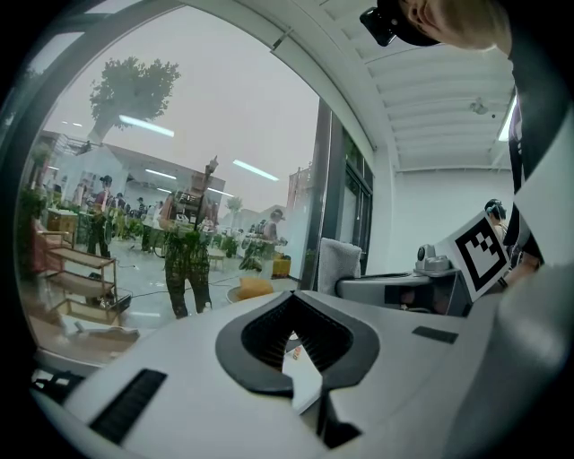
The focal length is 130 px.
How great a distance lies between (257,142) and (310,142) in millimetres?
506

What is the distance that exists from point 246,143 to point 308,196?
0.56 m

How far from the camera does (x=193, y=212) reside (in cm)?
54.5

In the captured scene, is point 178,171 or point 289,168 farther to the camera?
point 289,168

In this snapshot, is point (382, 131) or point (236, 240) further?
point (382, 131)

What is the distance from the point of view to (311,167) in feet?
3.36

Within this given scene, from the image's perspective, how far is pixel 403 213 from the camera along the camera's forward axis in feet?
6.52

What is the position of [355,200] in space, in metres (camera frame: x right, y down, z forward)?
(0.715, -0.291, 1.337)

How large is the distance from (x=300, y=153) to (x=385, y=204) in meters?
1.25

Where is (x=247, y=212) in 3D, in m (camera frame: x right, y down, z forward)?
(-0.220, -0.086, 0.725)

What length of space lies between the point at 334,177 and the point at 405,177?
7.210ft

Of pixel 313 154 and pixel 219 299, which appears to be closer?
pixel 219 299

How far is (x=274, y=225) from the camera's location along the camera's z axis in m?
0.83

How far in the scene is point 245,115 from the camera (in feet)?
2.18

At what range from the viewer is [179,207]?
0.50 metres

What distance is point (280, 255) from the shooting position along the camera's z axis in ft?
2.85

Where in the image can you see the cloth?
(340, 261)

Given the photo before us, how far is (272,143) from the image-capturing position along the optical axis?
0.80 m
